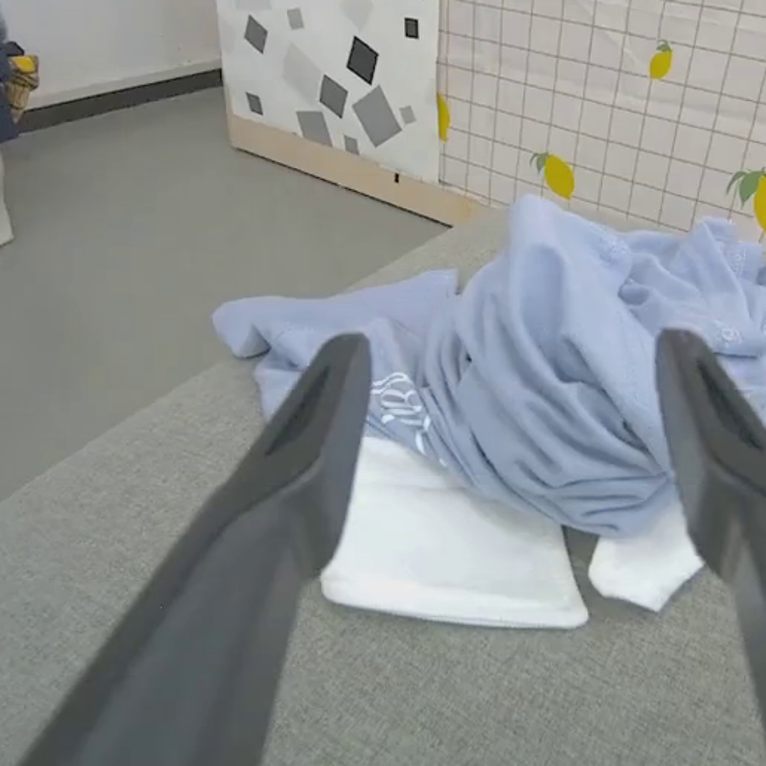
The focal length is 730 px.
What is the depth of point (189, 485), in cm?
30.3
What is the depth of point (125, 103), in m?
1.791
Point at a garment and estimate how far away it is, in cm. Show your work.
Pixel: (510, 362)
Opposite edges: (508, 231), (616, 534)
Apparent span = sqrt((616 - 508)^2 + (534 - 231)^2) = 322 px
Physical span: about 11.6 cm
Distance from the camera = focal length * physical span / apparent span = 730 * 11.6 / 322 = 26.3 cm
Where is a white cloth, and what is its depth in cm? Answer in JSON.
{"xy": [643, 565], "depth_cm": 24.7}
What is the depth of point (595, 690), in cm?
22.2
